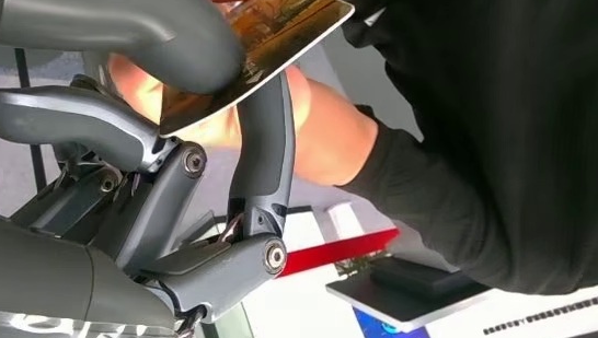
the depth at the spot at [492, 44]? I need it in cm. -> 49.9 centimeters, roughly.
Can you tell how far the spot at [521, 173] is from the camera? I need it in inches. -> 19.0 inches.
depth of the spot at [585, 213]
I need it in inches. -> The depth is 18.4 inches.
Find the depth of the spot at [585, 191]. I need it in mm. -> Maybe 466 millimeters.
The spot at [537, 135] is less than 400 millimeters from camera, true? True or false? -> False
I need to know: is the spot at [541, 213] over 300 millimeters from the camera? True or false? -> True
